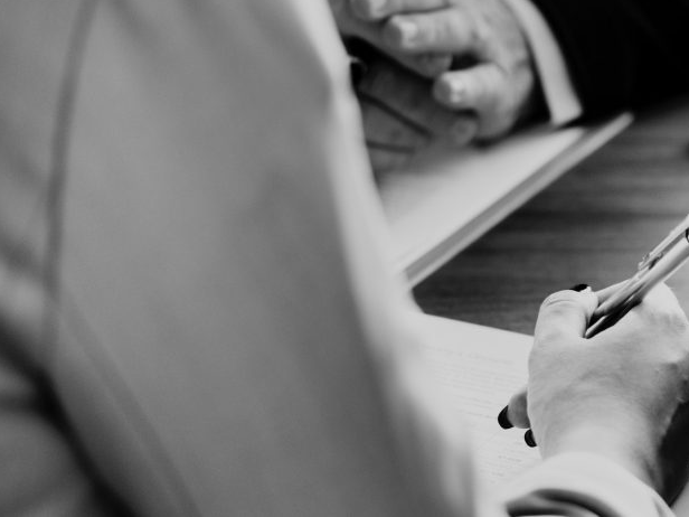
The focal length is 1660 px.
farthest of the point at (27, 401) and the pen seen at (642, 283) = pen seen at (642, 283)
depth of the folder seen at (475, 189) (cm) = 101
more distant of the point at (396, 157) / the point at (210, 198) = point at (396, 157)
estimated depth of the point at (22, 330) (cm) = 53
dist the pen seen at (642, 283) to the point at (27, 401) (cm) = 32
true distance the point at (22, 330) to the folder seen at (475, 189) (cm) = 50
true distance the point at (210, 198) to the point at (396, 157) (cm) = 54
